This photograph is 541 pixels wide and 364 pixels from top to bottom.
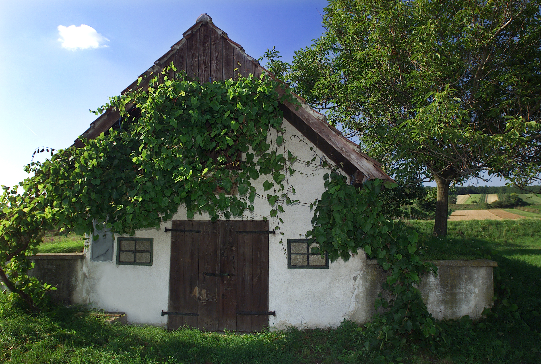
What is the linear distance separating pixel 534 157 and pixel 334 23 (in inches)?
277

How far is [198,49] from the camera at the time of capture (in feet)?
15.5

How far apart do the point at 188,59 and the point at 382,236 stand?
4218 mm

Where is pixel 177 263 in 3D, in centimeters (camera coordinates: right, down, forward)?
(-162, 142, 492)

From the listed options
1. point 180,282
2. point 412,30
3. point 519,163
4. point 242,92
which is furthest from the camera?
point 412,30

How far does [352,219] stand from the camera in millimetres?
4258

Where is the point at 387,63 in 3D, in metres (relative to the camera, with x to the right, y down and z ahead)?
(3.35, -3.39, 8.06)

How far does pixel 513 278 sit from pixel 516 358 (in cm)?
260

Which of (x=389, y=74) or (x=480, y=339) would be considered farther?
(x=389, y=74)

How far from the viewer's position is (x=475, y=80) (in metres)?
6.90

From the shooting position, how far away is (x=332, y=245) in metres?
4.47

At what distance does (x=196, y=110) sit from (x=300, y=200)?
2.20 meters

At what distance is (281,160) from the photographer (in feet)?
14.5

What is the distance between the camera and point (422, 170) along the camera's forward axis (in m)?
8.69

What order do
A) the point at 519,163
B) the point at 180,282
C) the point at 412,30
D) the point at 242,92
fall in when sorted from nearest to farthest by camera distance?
the point at 242,92, the point at 180,282, the point at 519,163, the point at 412,30

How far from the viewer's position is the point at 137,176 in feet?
13.8

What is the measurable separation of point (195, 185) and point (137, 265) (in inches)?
84.7

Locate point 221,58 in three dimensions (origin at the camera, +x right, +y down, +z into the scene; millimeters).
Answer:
(-804, -2036, 4664)

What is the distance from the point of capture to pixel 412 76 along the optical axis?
747cm

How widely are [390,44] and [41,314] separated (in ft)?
31.7

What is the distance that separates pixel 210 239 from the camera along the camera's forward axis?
16.2ft

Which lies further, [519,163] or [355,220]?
[519,163]

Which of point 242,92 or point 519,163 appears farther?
point 519,163
